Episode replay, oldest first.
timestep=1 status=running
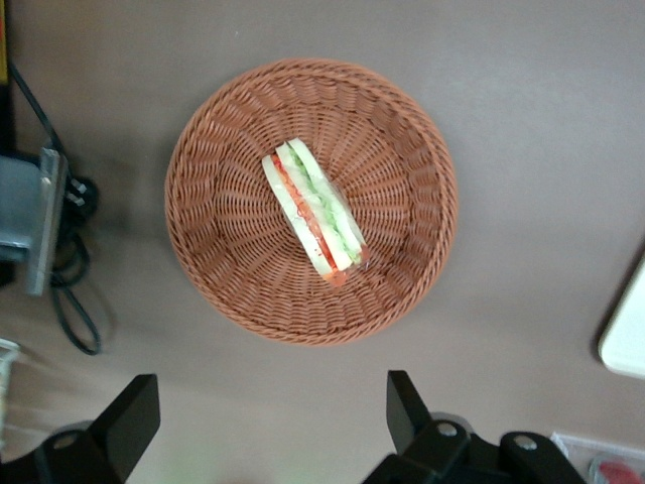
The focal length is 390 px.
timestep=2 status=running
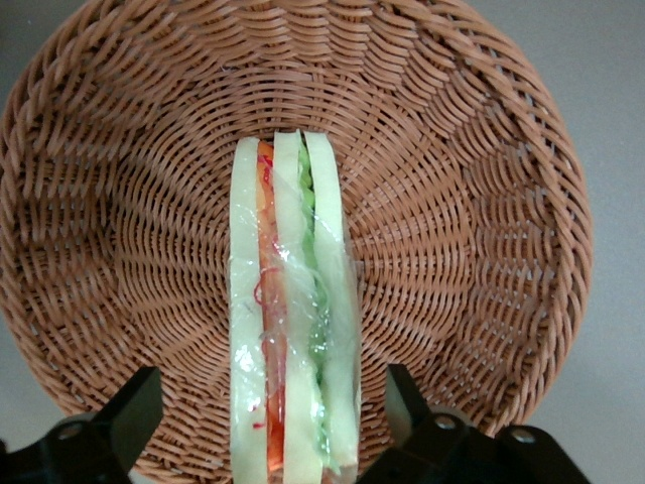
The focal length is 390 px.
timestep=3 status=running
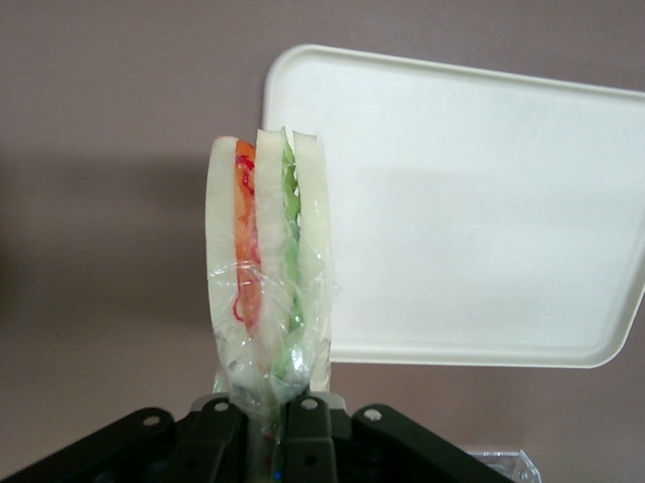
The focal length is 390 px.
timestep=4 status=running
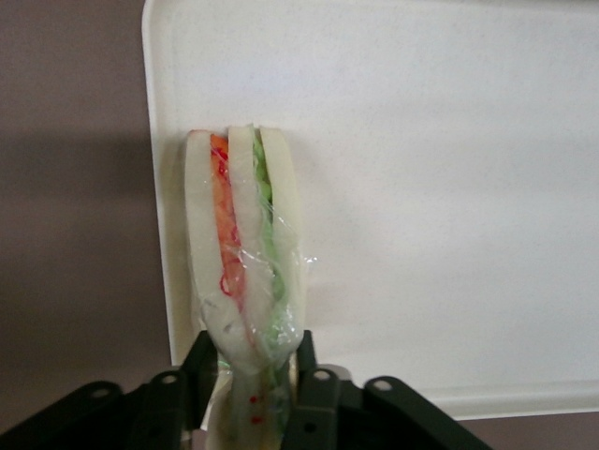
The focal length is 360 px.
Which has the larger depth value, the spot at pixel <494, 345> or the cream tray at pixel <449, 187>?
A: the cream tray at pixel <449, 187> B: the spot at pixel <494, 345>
B
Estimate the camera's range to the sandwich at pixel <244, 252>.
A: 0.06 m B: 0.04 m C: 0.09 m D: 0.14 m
D
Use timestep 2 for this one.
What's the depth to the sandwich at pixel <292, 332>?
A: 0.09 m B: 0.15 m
B
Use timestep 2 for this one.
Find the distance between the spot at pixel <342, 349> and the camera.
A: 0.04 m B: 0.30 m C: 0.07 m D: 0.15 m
D
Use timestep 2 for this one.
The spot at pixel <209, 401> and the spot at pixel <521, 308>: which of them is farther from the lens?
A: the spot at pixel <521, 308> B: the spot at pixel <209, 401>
B
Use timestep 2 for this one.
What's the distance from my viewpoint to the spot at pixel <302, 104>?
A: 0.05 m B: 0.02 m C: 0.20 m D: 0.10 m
C
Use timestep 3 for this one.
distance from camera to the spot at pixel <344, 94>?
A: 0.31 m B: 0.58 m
A
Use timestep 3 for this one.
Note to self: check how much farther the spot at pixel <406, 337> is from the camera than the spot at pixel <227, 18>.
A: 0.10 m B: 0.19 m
A
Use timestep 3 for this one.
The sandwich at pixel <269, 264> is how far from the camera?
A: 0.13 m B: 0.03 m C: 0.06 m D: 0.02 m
A
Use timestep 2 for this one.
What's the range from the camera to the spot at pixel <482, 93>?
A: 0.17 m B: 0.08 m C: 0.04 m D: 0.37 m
A
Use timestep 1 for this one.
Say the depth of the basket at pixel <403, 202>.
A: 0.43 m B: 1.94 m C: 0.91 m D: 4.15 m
A
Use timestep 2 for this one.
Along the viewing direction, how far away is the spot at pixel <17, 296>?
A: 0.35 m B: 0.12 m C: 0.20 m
C
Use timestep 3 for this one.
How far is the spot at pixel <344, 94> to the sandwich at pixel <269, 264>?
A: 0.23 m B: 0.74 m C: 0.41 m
A
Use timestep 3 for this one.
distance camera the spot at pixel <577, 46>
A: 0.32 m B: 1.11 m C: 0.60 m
A
